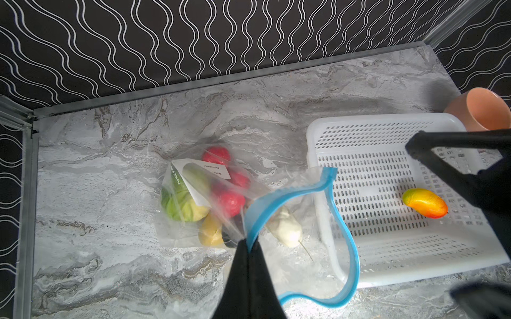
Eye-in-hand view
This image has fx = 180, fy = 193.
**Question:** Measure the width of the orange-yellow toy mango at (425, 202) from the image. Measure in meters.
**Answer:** Looks like 0.051 meters.

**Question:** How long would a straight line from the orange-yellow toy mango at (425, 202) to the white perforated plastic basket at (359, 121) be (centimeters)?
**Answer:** Close to 22.1 centimeters.

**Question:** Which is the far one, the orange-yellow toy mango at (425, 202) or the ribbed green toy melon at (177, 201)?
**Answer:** The orange-yellow toy mango lies farther out.

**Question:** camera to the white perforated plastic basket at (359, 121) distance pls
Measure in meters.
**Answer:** Roughly 0.358 meters.

